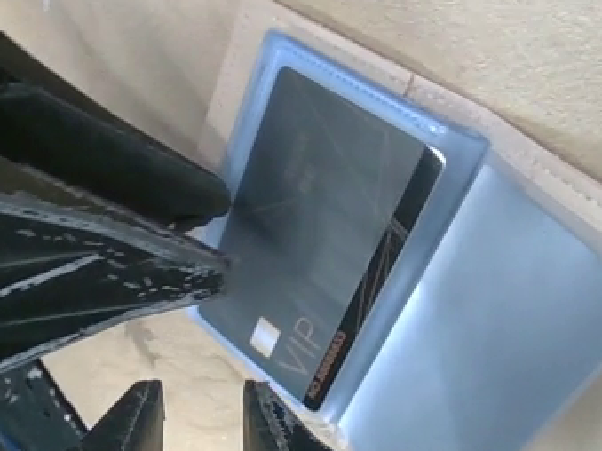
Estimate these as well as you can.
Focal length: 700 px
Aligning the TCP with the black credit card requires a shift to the right.
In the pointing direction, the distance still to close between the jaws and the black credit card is 0.06 meters.
